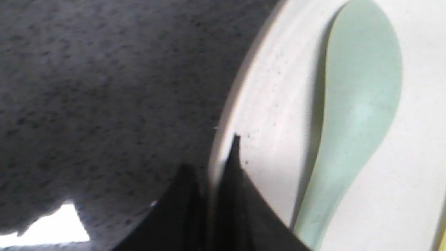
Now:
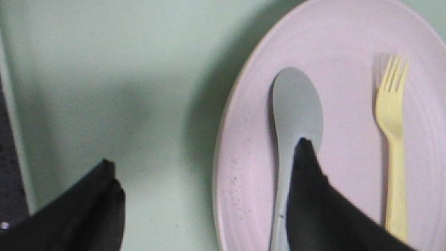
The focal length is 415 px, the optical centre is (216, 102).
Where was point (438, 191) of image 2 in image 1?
out of view
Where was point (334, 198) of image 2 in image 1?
on the gripper
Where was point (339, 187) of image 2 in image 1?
out of view
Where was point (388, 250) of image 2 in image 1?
on the gripper
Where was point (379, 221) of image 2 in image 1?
out of view
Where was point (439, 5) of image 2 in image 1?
out of view
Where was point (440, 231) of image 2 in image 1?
out of view
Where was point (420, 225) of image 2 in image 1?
out of view
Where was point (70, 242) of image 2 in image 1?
on the gripper
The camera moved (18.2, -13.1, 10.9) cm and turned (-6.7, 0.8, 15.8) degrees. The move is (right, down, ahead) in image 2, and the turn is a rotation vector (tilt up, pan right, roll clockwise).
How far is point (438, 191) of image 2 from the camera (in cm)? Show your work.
Same point in image 1: out of view, so can't triangulate
Estimated depth ≈ 32.1 cm
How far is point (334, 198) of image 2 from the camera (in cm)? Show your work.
Same point in image 1: it moves with the camera, so can't triangulate
Estimated depth ≈ 9.6 cm
